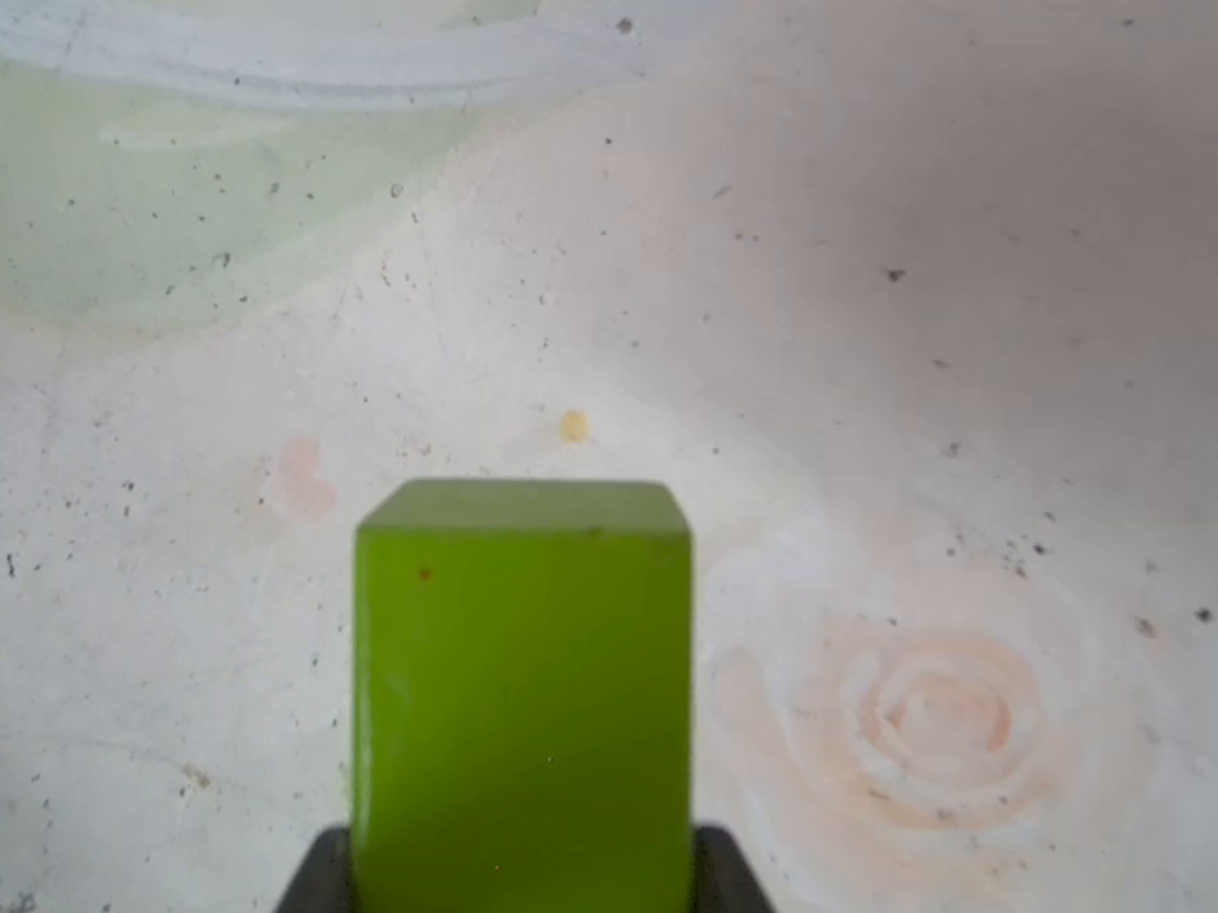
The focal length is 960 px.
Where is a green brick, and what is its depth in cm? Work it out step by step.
Position in the image: (524, 589)
Edges: (352, 811), (688, 811)
Apparent span = 688 - 352 = 336 px
Physical span ≈ 2.9 cm
Depth = focal length × physical span / apparent span = 960 × 2.9 / 336 = 8.3 cm
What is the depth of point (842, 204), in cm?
19.2
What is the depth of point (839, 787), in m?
0.186
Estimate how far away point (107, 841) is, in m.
0.210
